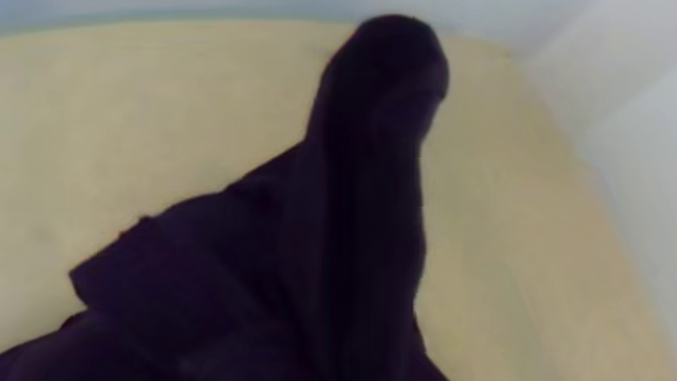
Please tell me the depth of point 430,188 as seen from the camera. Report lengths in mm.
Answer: 406 millimetres
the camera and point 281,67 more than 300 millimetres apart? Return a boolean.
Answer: true
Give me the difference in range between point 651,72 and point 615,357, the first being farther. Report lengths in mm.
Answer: 534 millimetres
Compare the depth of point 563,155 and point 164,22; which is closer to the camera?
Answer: point 164,22
